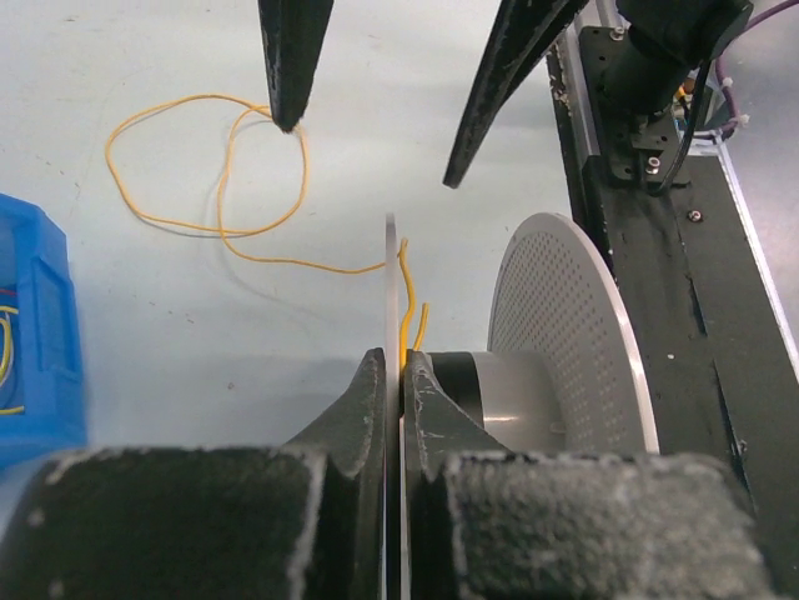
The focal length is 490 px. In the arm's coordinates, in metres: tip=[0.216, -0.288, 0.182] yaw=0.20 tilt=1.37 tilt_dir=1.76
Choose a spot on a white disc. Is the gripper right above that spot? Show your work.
White disc: at (558, 306)
Going straight down, the gripper lands at: (390, 462)
Offset right in the image ≈ 0.059 m
Offset up in the image ≈ 0.027 m
Image right, in the arm's axes = (cos(yaw), sin(yaw)) = (cos(0.20), sin(0.20)) = (0.980, 0.199)
Image up, in the arm's axes = (-sin(yaw), cos(yaw)) = (-0.199, 0.980)
Move = offset right · image right + offset up · image up = 0.059 · (0.980, 0.199) + 0.027 · (-0.199, 0.980) = (0.052, 0.038) m
New position = tip + move = (0.216, -0.288) + (0.052, 0.038) = (0.268, -0.250) m
Length of the move = √(0.052² + 0.038²) = 0.064 m
Lined up (within 0.02 m)? 0.064 ≥ 0.02, so no
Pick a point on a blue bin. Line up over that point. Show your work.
Blue bin: at (45, 381)
Going straight down, the gripper lands at: (390, 462)
Offset right in the image ≈ -0.185 m
Offset up in the image ≈ 0.030 m
Image right, in the arm's axes = (cos(yaw), sin(yaw)) = (cos(0.20), sin(0.20)) = (0.980, 0.199)
Image up, in the arm's axes = (-sin(yaw), cos(yaw)) = (-0.199, 0.980)
Move = offset right · image right + offset up · image up = -0.185 · (0.980, 0.199) + 0.030 · (-0.199, 0.980) = (-0.187, -0.007) m
New position = tip + move = (0.216, -0.288) + (-0.187, -0.007) = (0.029, -0.295) m
Length of the move = √((-0.187)² + (-0.007)²) = 0.187 m
Already lined up (within 0.02 m)? 0.187 ≥ 0.02, so no
